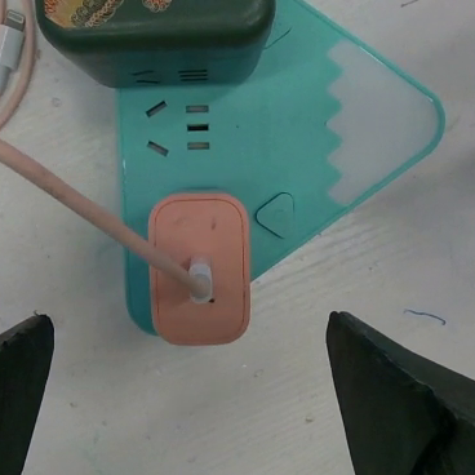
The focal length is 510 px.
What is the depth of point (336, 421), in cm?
24.1
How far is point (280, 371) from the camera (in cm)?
23.1
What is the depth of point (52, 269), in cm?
20.4
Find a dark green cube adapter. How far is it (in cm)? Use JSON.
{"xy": [149, 5], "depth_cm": 11.3}
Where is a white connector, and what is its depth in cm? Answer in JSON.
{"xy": [8, 47], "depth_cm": 18.7}
